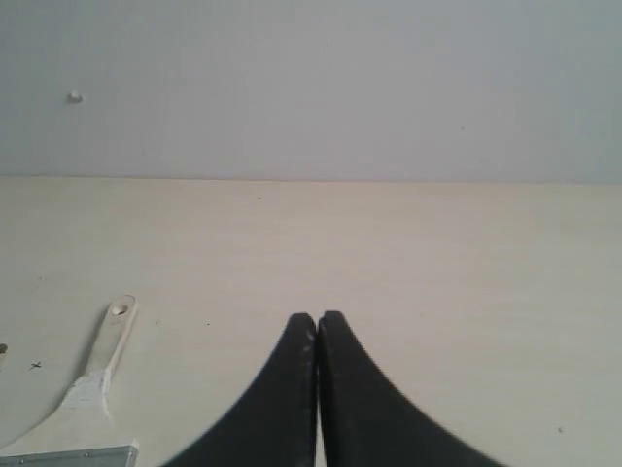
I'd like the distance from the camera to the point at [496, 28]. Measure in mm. Roughly 575 millimeters from the viewpoint.
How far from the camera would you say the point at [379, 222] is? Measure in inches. 22.8 inches or so.
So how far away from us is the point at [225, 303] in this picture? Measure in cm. Depth: 45.2 centimeters.
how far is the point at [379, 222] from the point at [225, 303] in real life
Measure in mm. It comes to 221 millimeters.
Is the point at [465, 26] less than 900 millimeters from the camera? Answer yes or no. yes
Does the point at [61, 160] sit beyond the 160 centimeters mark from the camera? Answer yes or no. no
